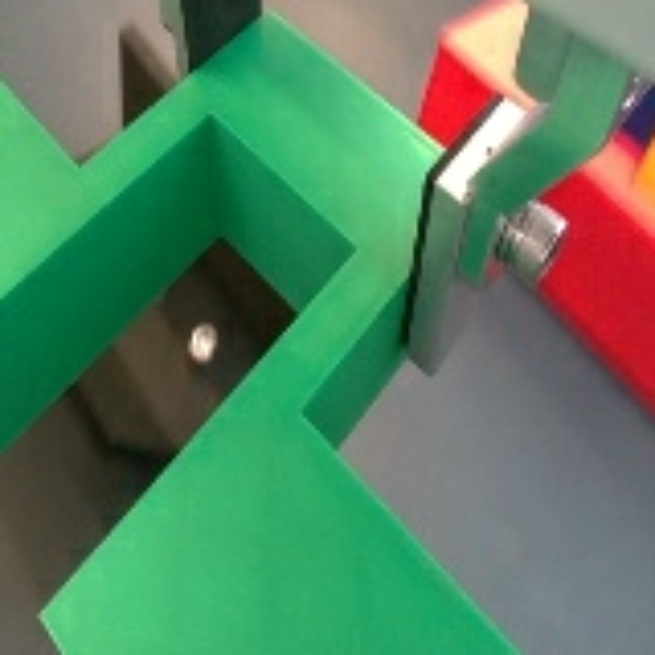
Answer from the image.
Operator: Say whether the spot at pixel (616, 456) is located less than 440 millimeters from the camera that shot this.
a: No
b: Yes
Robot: b
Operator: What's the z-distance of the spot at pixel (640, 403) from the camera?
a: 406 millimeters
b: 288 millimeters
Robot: b
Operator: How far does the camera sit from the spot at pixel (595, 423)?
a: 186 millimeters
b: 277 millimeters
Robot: b
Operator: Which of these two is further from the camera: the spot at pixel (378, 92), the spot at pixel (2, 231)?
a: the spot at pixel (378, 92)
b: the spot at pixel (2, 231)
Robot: a
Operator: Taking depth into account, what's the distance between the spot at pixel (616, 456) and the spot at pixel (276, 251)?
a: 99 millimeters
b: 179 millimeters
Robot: b
